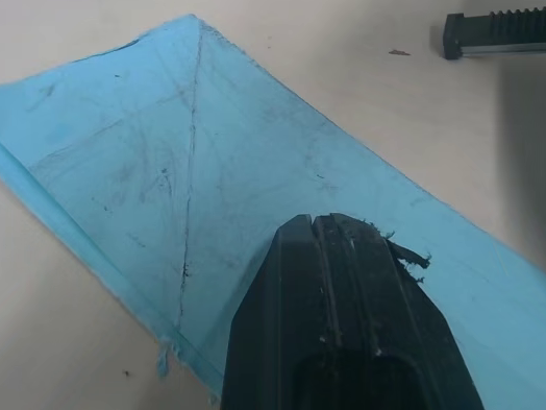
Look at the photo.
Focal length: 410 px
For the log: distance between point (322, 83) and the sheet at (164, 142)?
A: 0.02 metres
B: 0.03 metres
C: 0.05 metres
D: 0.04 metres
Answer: C
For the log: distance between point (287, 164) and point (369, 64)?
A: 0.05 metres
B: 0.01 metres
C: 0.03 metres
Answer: A
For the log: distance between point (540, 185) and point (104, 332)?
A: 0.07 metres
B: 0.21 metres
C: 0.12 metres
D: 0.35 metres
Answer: C
